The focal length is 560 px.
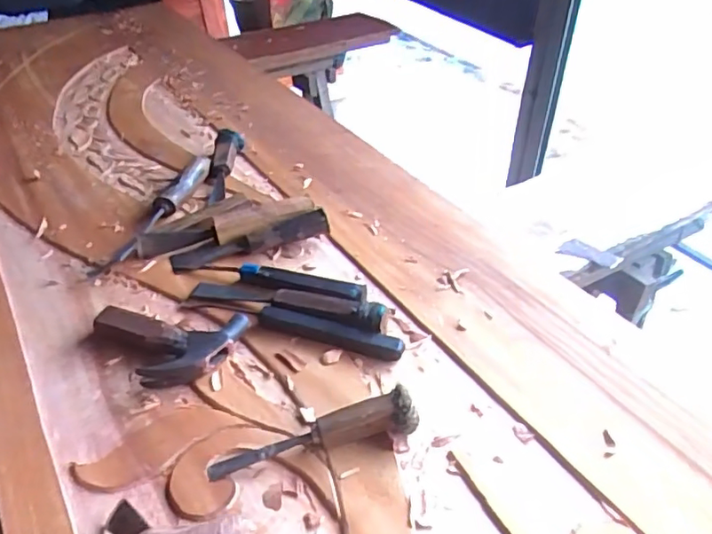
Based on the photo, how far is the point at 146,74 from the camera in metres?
1.128

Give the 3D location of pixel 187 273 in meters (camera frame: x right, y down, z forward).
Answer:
(-0.197, 0.008, 0.658)

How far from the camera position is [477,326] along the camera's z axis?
0.590m

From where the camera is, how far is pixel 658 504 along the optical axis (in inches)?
17.49

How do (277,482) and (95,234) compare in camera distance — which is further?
(95,234)

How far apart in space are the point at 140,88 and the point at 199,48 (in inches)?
7.72

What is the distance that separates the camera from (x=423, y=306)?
61.2cm

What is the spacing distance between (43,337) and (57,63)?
2.430 ft

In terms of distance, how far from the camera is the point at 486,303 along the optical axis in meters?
0.616

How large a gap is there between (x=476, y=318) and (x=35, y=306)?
47.6 centimetres

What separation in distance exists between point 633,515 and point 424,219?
411 mm

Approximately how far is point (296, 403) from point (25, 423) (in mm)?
239

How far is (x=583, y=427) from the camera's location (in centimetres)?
49.4

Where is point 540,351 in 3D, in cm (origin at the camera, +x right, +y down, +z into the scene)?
(18.5, 8.5, 56.4)

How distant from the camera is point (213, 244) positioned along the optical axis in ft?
2.255

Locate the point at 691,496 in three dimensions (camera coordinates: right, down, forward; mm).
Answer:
(265, 181, 444)

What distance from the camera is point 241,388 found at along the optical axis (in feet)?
1.752

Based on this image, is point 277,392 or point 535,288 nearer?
point 277,392

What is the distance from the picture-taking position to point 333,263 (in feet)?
2.206

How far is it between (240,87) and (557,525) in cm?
91.4

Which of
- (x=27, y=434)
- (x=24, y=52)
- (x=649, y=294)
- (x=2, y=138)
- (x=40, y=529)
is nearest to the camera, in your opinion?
(x=40, y=529)

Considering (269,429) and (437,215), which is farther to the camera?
(437,215)

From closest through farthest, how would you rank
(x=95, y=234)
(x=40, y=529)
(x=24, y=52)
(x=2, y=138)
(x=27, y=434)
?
(x=40, y=529)
(x=27, y=434)
(x=95, y=234)
(x=2, y=138)
(x=24, y=52)
